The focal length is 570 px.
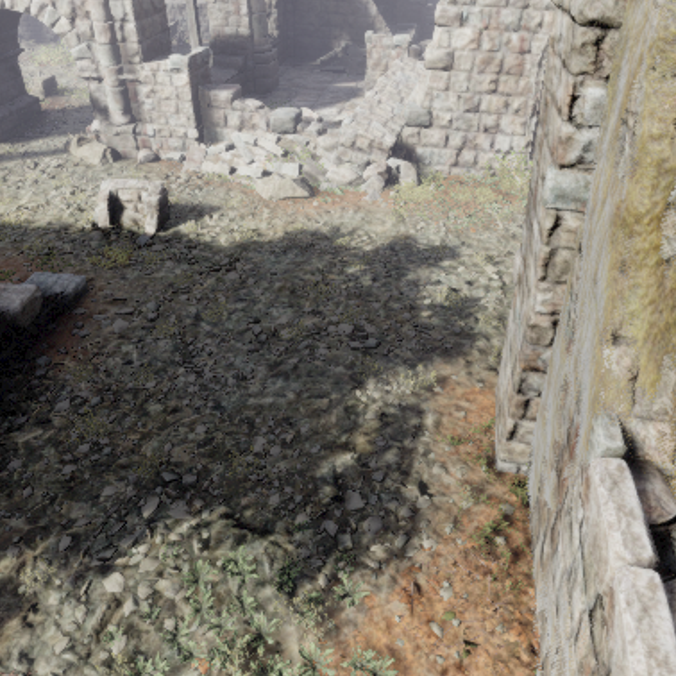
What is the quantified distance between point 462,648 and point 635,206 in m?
3.92

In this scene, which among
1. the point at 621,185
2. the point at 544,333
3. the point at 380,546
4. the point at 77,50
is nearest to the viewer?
the point at 621,185

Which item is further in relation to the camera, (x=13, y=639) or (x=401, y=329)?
(x=401, y=329)

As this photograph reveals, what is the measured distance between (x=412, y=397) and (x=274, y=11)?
18.2 metres

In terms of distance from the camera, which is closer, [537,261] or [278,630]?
[537,261]

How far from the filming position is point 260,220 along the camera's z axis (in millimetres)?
11913

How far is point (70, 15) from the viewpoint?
13.4m

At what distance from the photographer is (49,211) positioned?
12458mm

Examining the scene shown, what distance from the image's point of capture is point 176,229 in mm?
11653

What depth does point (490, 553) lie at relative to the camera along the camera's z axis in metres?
5.83

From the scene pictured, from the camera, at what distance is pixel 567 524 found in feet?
14.6

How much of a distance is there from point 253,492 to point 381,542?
4.89 feet

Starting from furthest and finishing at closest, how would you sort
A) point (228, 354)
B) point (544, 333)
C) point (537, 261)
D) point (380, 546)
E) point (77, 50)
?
1. point (77, 50)
2. point (228, 354)
3. point (380, 546)
4. point (544, 333)
5. point (537, 261)

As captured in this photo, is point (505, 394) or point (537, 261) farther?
point (505, 394)

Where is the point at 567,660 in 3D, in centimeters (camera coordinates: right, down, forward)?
(152, 208, 395)

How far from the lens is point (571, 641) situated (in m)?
4.04

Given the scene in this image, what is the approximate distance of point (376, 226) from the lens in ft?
38.4

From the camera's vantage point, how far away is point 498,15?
11563 mm

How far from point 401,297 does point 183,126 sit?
8.49 m

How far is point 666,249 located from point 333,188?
10273 millimetres

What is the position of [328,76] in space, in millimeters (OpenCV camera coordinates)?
(-356, -9775, 20237)

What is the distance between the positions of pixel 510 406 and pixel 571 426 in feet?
4.65

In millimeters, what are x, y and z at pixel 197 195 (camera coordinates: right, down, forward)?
(-3169, -3310, 13067)
